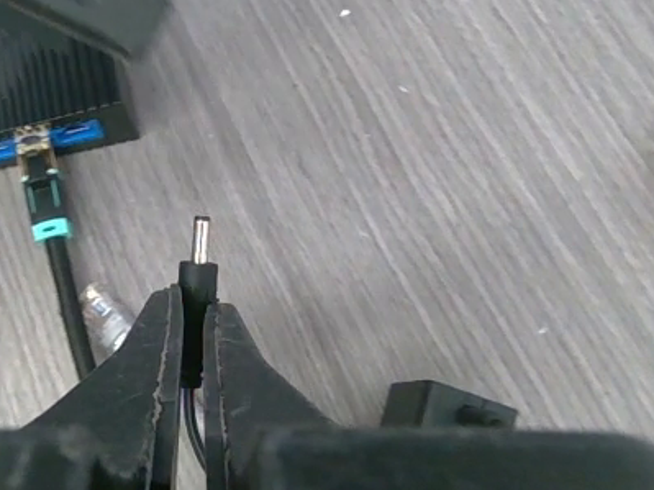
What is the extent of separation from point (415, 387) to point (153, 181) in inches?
4.33

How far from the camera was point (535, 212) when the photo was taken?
0.247m

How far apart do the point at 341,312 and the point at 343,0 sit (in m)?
0.115

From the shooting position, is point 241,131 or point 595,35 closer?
point 241,131

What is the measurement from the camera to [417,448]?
35mm

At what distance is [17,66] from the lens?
218mm

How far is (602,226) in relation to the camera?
0.811ft

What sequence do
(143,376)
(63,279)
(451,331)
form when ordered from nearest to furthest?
(143,376) < (63,279) < (451,331)

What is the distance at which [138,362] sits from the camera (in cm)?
10.2

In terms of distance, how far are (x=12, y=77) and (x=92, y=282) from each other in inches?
2.83

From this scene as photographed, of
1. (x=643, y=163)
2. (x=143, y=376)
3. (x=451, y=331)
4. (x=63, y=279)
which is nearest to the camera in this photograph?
(x=143, y=376)

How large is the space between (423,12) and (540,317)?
0.376 ft

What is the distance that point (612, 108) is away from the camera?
0.259 meters

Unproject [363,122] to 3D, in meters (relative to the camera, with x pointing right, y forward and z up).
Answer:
(0.011, 0.250, 0.043)

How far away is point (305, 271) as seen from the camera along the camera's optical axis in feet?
0.768

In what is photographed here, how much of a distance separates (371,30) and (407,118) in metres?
0.037

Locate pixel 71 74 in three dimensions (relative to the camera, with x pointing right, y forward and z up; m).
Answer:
(-0.082, 0.216, 0.055)

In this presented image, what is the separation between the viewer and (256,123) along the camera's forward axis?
0.247 metres

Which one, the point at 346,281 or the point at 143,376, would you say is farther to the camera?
the point at 346,281

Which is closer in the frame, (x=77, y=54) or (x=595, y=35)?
(x=77, y=54)

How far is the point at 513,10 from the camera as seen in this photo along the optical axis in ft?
0.877

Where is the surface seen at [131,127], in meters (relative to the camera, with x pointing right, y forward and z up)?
(-0.066, 0.232, 0.040)
